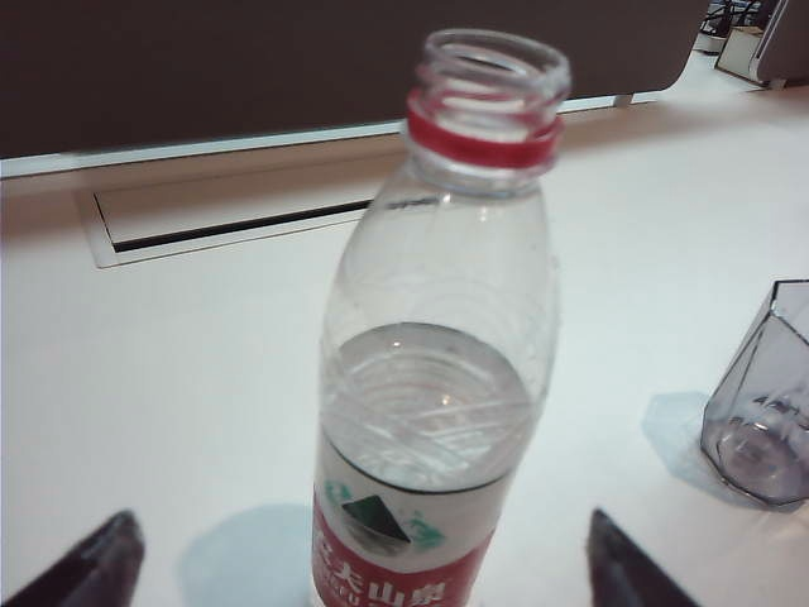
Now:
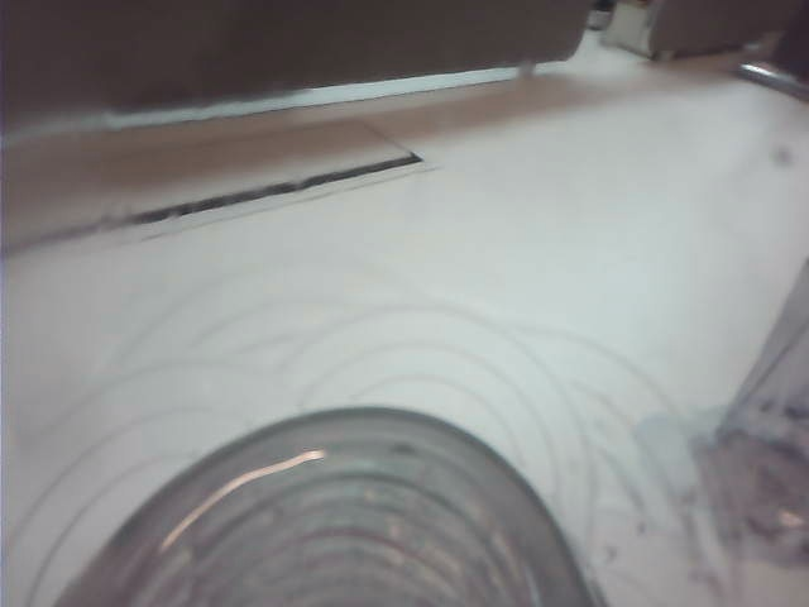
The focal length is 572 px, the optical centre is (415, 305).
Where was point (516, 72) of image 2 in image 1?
[615, 100]
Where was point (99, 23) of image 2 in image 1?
[285, 71]
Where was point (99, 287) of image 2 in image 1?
[280, 262]
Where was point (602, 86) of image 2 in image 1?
[701, 115]
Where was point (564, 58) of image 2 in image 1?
[663, 88]
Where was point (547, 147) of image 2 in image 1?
[633, 172]
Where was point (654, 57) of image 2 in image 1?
[765, 85]
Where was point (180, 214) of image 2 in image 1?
[332, 214]
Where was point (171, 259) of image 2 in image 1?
[326, 246]
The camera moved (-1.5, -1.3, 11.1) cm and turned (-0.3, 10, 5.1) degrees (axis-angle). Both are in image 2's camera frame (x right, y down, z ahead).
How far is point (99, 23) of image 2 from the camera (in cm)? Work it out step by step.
Same point in image 1: (285, 71)
Lens distortion: small
Without the rotation = (285, 71) rotated by (0.3, -10, -5.1) degrees = (152, 71)
Shift in x = 152 - 99 = 53 px
Pixels from centre = 152 - 415 = -263 px
Depth = (focal length * move right - pixels from centre * move ahead) / shift = (572 * (-1.5) - (-263) * 11.1) / 53 = (-858 - (-2919.3)) / 53 = 2061.3 / 53 = 38.9 cm
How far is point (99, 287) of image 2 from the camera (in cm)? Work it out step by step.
Same point in image 1: (280, 262)
Lens distortion: small
Without the rotation = (280, 262) rotated by (0.3, -10, -5.1) degrees = (165, 274)
Shift in x = 165 - 99 = 66 px
Pixels from centre = 165 - 415 = -250 px
Depth = (focal length * move right - pixels from centre * move ahead) / shift = (572 * (-1.5) - (-250) * 11.1) / 66 = (-858 - (-2775)) / 66 = 1917 / 66 = 29.0 cm
